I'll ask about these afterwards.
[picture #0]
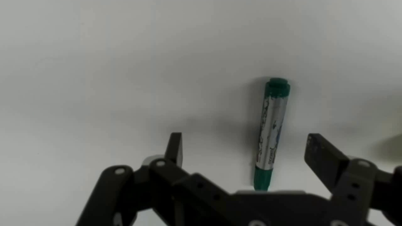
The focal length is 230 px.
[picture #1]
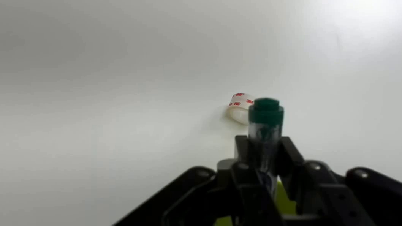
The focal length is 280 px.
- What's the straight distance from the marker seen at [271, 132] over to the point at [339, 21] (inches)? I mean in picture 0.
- approx. 4.0 inches
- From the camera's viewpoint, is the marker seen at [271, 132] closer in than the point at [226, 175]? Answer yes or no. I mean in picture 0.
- yes
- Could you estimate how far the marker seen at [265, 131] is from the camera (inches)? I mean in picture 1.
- approx. 5.9 inches
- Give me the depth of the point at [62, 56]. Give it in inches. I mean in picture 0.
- approx. 7.6 inches
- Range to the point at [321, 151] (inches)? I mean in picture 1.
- approx. 14.4 inches
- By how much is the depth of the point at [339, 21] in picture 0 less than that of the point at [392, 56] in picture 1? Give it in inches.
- 11.4 inches
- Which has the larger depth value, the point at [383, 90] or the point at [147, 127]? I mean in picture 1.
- the point at [383, 90]
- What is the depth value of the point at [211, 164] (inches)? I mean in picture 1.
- approx. 12.7 inches
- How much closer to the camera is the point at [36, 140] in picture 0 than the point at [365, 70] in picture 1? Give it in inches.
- 8.1 inches
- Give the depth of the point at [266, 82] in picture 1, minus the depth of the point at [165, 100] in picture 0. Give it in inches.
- 6.7 inches
